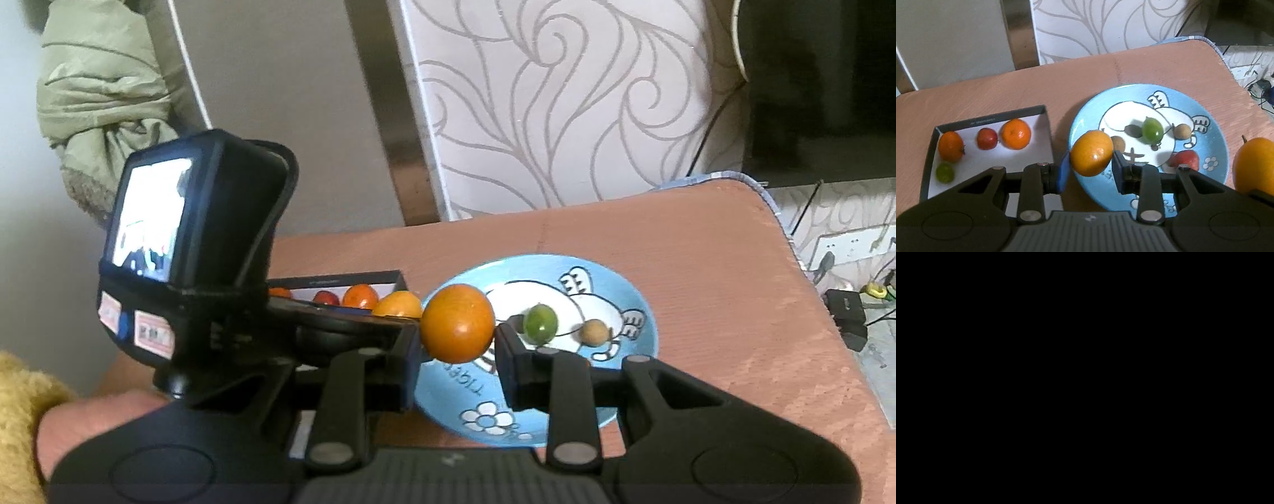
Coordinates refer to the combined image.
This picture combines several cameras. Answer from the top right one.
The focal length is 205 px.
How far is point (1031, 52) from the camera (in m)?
0.411
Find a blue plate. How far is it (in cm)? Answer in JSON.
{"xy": [1217, 138], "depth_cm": 23.8}
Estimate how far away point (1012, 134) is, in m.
0.239
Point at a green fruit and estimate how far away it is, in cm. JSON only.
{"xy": [944, 173], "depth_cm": 20.5}
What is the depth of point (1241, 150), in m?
0.077
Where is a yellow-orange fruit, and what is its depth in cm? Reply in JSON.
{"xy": [1091, 153], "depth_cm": 13.5}
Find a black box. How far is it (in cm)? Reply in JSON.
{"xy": [1048, 127], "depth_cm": 25.2}
